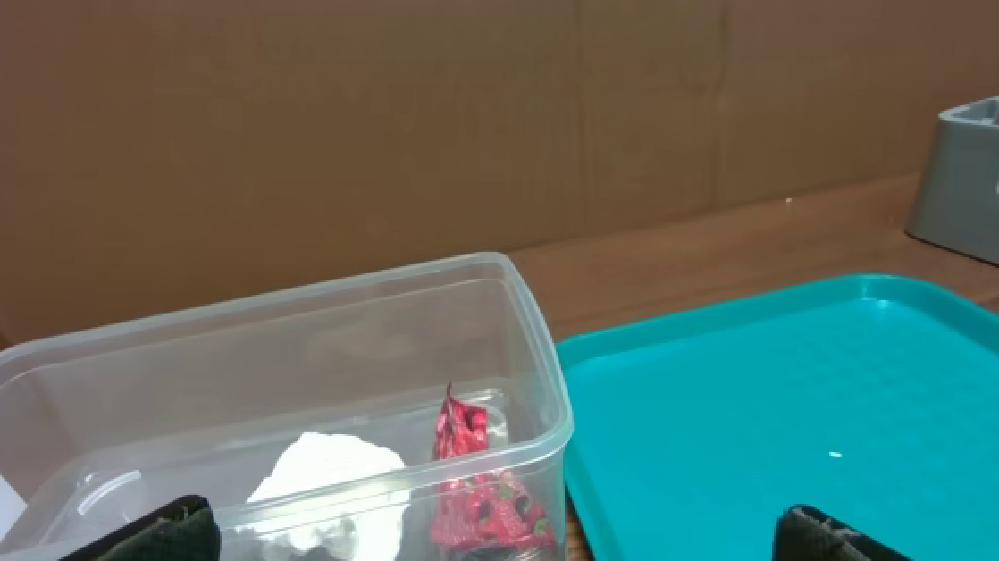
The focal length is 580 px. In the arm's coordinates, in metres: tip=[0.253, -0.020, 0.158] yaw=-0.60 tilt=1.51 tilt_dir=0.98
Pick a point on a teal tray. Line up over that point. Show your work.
Teal tray: pixel (847, 395)
Spot straight below the gripper: below the image
Error right in the image: about 0.191 m
Error up in the image: about 0.217 m
Image right, in the arm's axes = (cos(yaw), sin(yaw)) = (cos(-0.60), sin(-0.60)) = (0.825, -0.565)
Image up, in the arm's axes = (-sin(yaw), cos(yaw)) = (0.565, 0.825)
Move = error right * image right + error up * image up = 0.191 * (0.825, -0.565) + 0.217 * (0.565, 0.825) = (0.280, 0.071) m
Target = tip + move = (0.253, -0.020) + (0.280, 0.071) = (0.533, 0.051) m
Distance to move = sqrt(0.280^2 + 0.071^2) = 0.289 m
Already lined up (within 0.02 m)? 0.289 >= 0.02, so no
